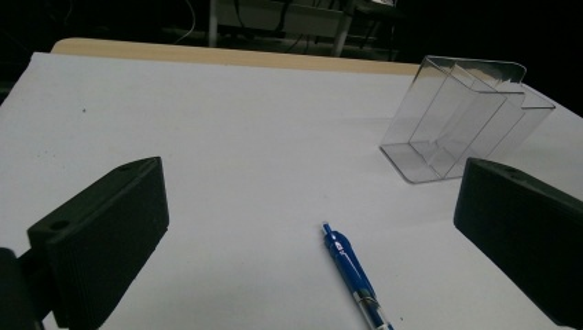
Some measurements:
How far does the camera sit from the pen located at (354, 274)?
19.4 cm, roughly.

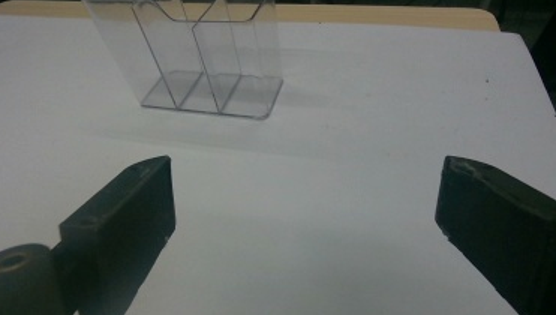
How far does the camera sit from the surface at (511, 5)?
143.9 cm, roughly.

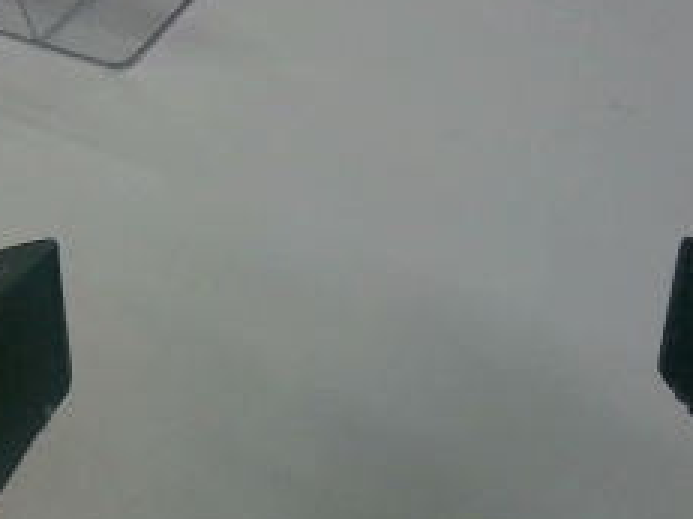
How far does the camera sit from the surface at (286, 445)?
16.7 cm, roughly.

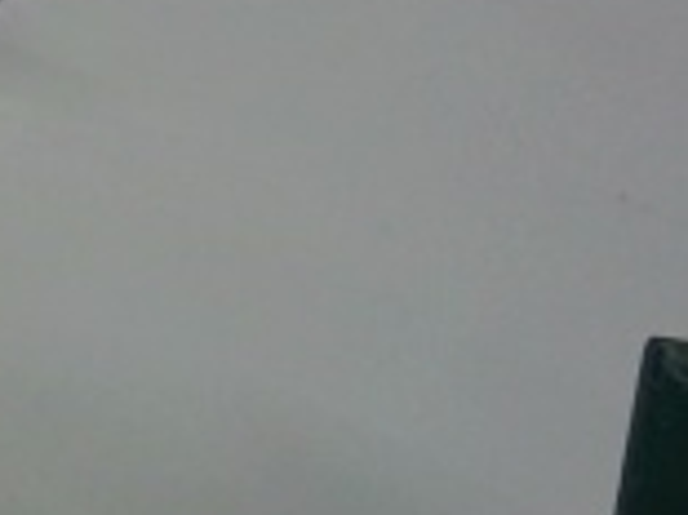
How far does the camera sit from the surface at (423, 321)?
21.7 cm, roughly.

